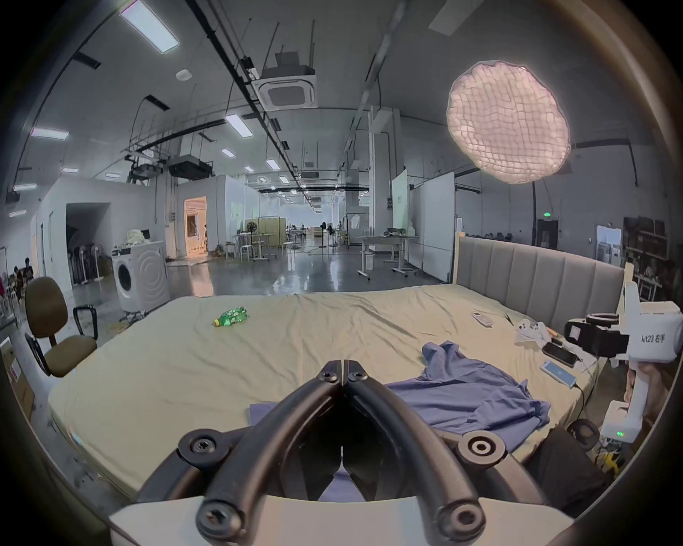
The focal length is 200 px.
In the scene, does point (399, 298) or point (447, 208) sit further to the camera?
point (447, 208)

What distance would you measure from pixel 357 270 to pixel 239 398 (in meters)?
3.73

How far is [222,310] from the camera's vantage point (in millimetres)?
938

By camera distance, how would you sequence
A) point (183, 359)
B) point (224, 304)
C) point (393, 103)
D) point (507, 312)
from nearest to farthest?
point (183, 359), point (507, 312), point (224, 304), point (393, 103)

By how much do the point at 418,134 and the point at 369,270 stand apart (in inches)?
239.90

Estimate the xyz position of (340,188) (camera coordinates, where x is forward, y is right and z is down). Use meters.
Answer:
(7.103, -0.054, -3.157)

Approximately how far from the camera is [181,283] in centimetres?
329.7

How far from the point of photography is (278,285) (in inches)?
127.50

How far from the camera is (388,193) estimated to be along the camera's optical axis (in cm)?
594.1

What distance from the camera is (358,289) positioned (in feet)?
9.68

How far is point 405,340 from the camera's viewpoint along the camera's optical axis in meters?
0.68

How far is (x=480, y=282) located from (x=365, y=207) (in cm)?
669.3

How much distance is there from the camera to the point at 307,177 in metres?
7.21

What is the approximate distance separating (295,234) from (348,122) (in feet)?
15.00

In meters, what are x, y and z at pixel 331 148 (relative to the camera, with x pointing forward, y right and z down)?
(7.097, -0.413, -4.996)

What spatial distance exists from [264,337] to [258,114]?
4.93 metres

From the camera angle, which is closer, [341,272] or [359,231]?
[341,272]

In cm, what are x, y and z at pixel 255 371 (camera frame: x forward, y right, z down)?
(50.6, -24.6, 28.2)

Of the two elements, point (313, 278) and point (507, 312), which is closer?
point (507, 312)

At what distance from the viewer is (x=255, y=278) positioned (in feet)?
12.11

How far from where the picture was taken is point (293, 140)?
6.68 metres

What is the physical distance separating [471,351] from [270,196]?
25.252 feet

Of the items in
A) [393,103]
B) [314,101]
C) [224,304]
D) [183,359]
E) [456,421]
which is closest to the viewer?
[456,421]
